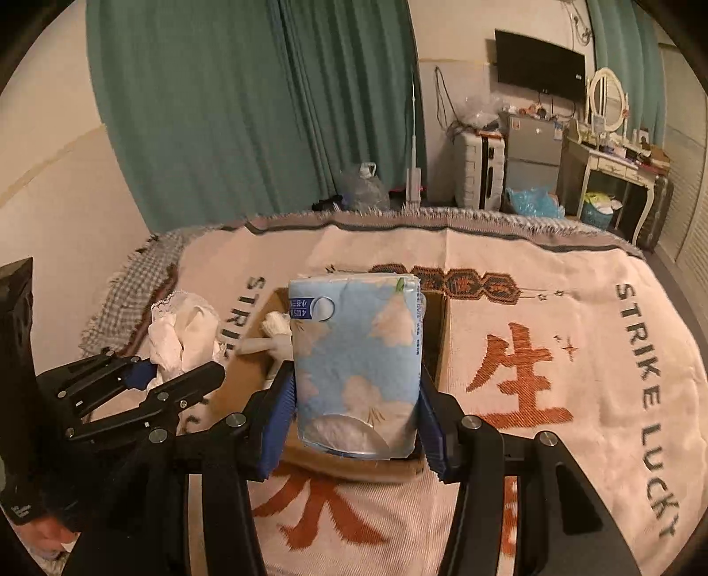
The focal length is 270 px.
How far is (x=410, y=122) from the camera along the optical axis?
1.70m

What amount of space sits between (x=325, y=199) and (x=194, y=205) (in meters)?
1.37

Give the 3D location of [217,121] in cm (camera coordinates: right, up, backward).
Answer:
(-66.0, 85.2, -100.0)

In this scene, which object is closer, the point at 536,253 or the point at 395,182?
the point at 536,253

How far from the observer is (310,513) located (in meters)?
0.23

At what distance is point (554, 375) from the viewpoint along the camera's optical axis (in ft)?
0.96

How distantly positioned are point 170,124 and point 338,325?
121.7 centimetres

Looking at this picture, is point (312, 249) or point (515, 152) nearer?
point (312, 249)

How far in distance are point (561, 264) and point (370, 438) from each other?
511 mm

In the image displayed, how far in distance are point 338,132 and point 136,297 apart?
1.90 metres

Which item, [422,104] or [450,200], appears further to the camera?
[450,200]

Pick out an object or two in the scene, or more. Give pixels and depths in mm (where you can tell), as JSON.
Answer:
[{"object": "small fridge", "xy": [531, 146], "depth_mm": 1220}, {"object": "cloth", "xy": [184, 335], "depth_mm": 153}, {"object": "box", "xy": [438, 328]}, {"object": "blue tissue pack", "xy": [356, 359], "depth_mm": 101}, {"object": "dressing table", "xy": [620, 155]}, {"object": "water jug", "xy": [365, 186]}]

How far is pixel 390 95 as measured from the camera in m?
1.61

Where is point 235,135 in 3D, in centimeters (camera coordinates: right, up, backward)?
(-61.6, 84.7, -115.3)

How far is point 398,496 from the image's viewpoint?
0.23m

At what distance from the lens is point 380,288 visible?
10.0cm

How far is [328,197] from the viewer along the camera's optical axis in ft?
7.36

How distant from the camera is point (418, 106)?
5.186 feet
